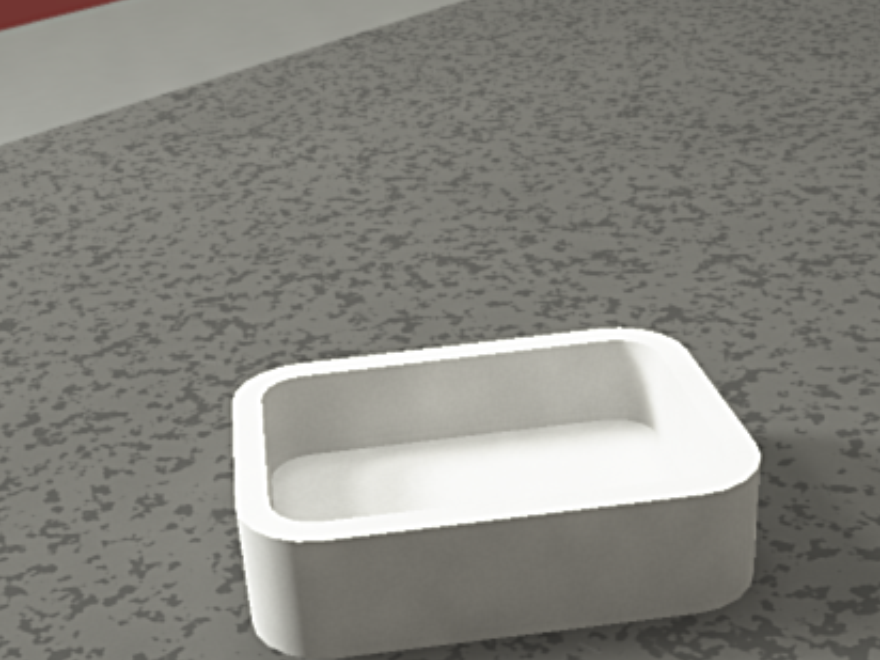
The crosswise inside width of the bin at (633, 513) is 58 mm.
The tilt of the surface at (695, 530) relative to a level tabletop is 90°.
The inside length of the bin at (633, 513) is 81 mm.
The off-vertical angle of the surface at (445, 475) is 90°.
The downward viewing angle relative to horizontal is 24°.
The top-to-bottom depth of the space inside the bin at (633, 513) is 19 mm.
